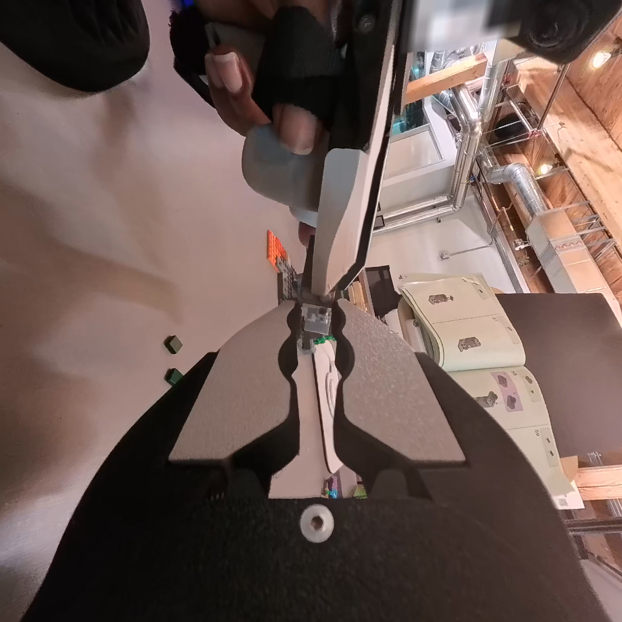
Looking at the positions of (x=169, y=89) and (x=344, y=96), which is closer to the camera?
(x=344, y=96)

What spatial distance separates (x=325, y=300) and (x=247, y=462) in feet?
0.26

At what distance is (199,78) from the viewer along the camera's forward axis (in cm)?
16.8

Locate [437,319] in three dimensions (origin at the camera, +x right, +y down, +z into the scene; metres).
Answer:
(0.206, 0.016, 0.459)

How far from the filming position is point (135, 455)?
0.06 metres

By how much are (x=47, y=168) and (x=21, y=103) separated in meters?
0.03

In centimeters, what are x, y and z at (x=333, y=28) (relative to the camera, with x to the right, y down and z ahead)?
(0.9, -10.4, 11.1)

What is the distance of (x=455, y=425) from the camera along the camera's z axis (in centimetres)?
6.9

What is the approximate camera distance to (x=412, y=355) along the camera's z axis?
0.09 m

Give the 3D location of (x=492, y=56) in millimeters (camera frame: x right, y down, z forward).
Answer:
(2031, -2809, 3264)

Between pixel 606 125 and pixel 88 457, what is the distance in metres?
4.75

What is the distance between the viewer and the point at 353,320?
0.11m

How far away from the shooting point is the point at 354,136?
0.334 feet

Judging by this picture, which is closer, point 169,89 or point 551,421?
point 169,89

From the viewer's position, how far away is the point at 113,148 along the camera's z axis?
0.16m

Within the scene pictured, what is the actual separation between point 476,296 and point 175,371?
0.53 metres

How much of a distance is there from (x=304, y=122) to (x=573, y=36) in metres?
0.12

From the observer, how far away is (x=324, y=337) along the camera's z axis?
407mm

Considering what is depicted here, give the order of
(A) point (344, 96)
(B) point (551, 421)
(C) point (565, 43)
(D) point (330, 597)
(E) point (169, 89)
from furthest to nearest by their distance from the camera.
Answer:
1. (B) point (551, 421)
2. (E) point (169, 89)
3. (C) point (565, 43)
4. (A) point (344, 96)
5. (D) point (330, 597)

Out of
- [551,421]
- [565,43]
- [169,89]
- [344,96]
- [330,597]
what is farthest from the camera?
[551,421]

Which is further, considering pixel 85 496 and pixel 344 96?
pixel 344 96

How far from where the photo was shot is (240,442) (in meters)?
0.07

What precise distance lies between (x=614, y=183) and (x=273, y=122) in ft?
13.73
